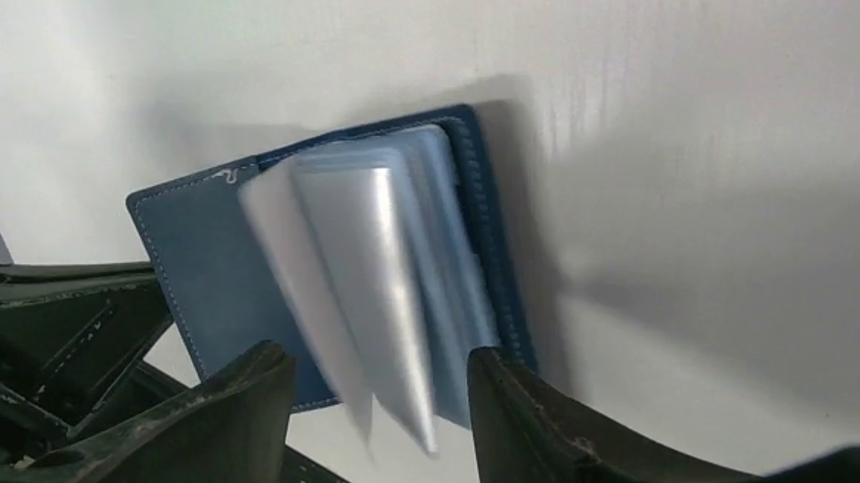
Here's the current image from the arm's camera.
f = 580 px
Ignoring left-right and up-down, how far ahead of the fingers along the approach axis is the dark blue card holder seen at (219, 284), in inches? 2.3
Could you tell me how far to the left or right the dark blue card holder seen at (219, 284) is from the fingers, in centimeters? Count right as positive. -6.3
